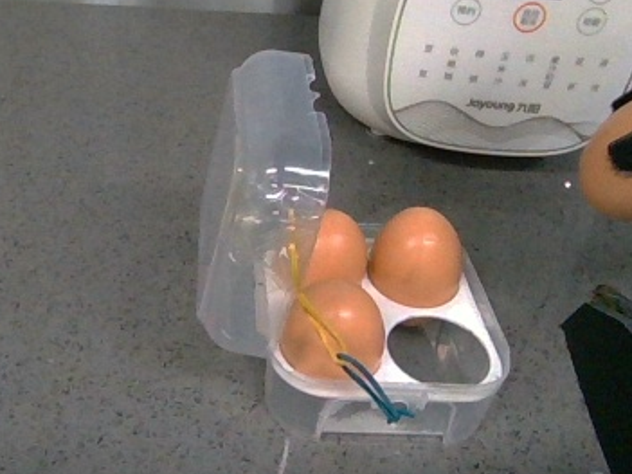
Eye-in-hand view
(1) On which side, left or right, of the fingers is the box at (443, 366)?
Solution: Right!
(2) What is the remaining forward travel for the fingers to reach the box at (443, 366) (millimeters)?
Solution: It's 135 millimeters.
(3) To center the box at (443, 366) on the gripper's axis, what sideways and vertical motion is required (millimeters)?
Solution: Shift 86 millimeters right and 151 millimeters down.
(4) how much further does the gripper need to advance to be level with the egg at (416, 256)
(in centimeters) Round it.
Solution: I'd say 17 centimeters.
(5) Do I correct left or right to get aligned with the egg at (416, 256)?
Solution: From what I can see, right.
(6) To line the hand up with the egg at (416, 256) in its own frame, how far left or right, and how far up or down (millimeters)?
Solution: It's 79 millimeters right and 122 millimeters down.
